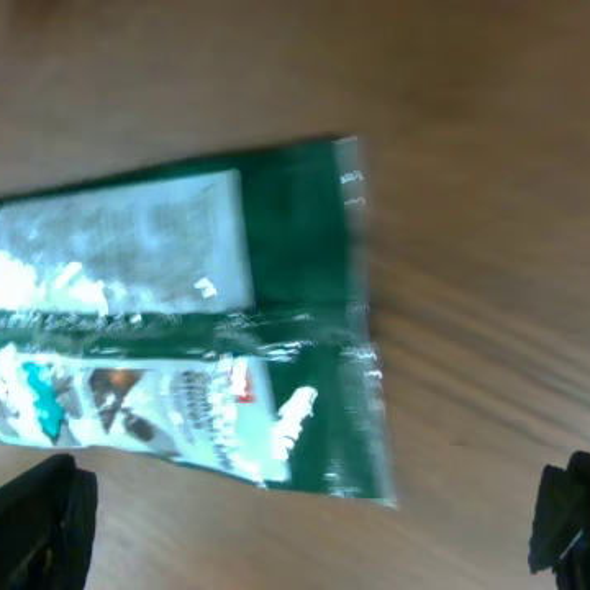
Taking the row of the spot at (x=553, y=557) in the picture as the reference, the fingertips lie above it.
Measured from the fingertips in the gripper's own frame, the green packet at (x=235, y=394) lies 22 mm left, 61 mm down and 114 mm forward.
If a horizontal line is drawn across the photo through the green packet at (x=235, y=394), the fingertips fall below it.
